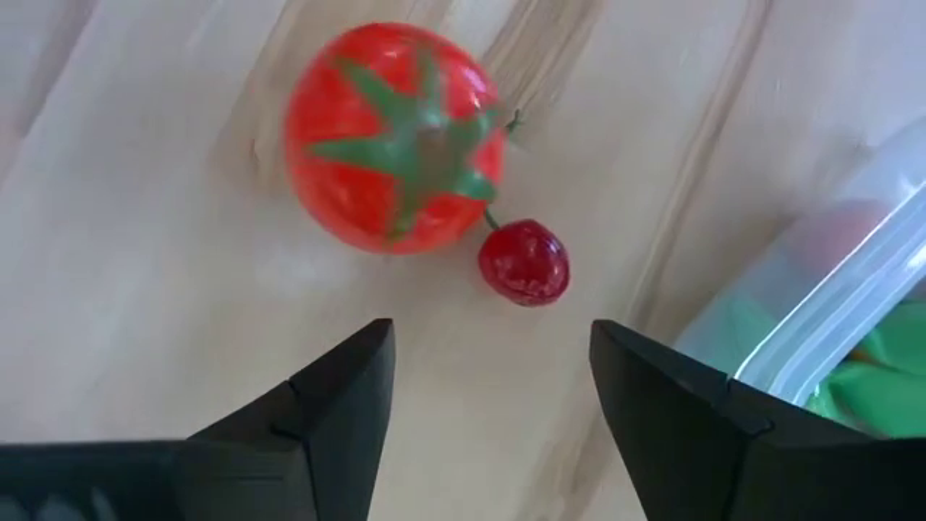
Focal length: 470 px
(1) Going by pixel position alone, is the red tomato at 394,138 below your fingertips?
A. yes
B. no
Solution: B. no
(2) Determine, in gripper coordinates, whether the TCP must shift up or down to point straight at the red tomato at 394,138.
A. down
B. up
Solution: B. up
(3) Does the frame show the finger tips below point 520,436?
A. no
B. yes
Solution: A. no
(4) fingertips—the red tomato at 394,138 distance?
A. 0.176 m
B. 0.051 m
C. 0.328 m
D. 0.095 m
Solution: B. 0.051 m
